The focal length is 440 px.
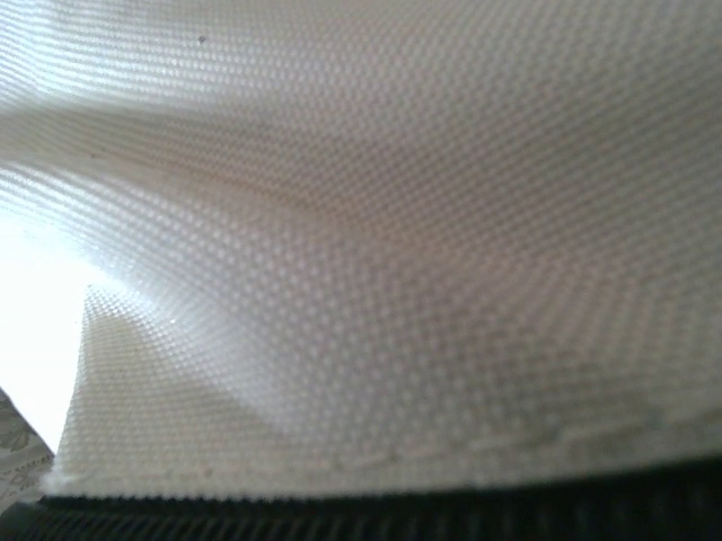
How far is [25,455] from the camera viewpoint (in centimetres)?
57.2
